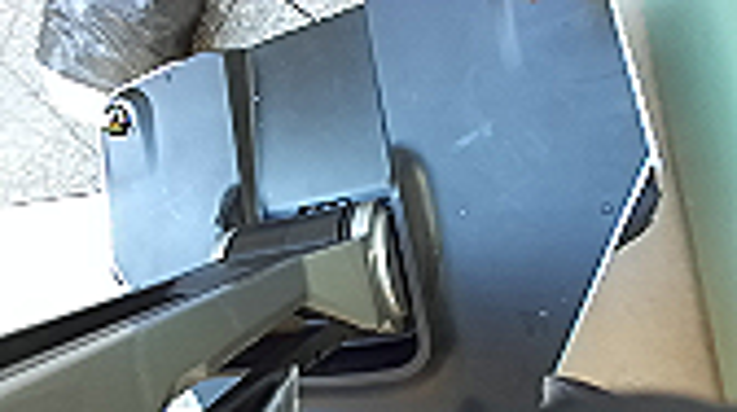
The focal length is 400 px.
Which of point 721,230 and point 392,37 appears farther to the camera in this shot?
point 721,230

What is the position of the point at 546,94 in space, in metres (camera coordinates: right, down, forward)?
(0.164, -0.103, 0.363)

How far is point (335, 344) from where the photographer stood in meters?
0.288

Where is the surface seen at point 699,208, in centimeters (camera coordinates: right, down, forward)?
(47.5, 0.3, 56.6)

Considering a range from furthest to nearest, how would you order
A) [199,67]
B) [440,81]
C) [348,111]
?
[199,67]
[348,111]
[440,81]

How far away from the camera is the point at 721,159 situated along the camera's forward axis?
1.813ft

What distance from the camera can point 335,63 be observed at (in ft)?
1.572

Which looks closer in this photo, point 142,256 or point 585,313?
point 585,313

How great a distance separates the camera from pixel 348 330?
30.0 cm

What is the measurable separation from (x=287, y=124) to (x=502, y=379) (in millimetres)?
373

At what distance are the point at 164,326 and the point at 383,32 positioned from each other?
37.9 cm

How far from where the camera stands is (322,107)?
19.12 inches

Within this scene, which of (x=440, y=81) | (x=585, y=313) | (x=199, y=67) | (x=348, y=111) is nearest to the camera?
(x=585, y=313)

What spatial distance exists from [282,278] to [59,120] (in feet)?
3.059

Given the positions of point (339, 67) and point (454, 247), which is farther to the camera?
point (339, 67)

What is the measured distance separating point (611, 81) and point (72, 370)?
404mm

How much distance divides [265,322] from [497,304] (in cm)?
23.1

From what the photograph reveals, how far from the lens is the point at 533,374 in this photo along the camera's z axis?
1.150 feet

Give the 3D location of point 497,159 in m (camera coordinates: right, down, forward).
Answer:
(0.122, -0.043, 0.372)

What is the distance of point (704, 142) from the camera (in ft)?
1.827

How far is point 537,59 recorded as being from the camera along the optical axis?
1.210 feet

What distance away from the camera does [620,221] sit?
13.03 inches

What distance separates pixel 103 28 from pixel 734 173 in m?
1.147
